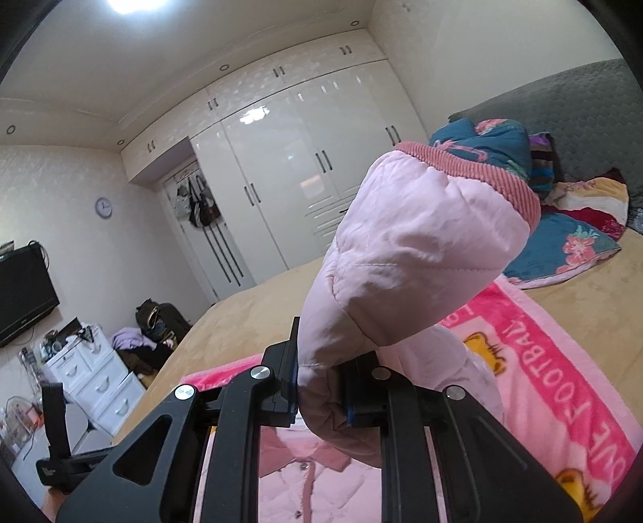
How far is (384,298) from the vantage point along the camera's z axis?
0.076 meters

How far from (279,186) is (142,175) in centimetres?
183.9

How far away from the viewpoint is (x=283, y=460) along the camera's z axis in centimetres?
31.7

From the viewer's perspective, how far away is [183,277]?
2930 mm

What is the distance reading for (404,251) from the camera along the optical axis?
7.5 centimetres

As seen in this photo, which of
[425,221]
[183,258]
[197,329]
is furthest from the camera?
[183,258]

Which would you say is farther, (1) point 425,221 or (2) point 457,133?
(2) point 457,133

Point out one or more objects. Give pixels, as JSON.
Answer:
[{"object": "grey headboard", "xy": [562, 105]}]

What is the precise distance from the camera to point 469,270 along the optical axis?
0.235 ft

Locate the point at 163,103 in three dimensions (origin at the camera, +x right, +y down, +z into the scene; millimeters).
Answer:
(-1757, -1800, 1916)

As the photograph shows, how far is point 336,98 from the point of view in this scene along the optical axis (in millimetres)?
2132

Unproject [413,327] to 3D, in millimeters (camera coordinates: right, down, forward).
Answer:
(32, 22, 78)

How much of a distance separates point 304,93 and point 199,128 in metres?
1.191

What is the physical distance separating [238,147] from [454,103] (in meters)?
2.117

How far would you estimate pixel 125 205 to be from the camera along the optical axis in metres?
2.132

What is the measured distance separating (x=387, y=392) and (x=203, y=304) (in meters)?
3.535

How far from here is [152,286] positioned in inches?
89.38

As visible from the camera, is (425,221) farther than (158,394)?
No
